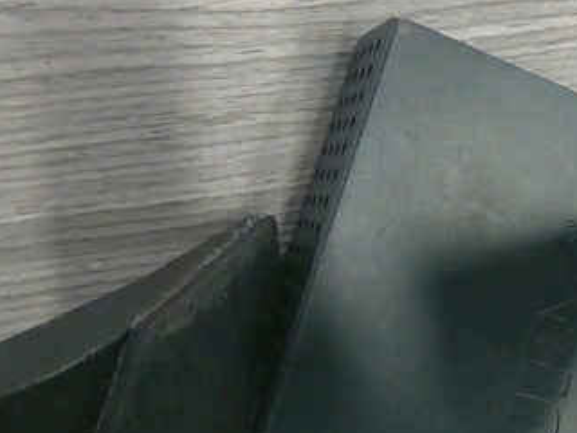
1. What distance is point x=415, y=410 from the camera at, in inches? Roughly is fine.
roughly 5 inches
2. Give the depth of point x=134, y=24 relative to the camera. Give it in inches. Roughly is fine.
roughly 6 inches
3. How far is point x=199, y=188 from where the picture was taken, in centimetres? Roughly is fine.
roughly 15 centimetres
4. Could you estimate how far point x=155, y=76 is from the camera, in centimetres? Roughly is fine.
roughly 15 centimetres
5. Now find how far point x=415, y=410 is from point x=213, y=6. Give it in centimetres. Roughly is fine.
roughly 8 centimetres
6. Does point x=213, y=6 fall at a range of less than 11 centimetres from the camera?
no
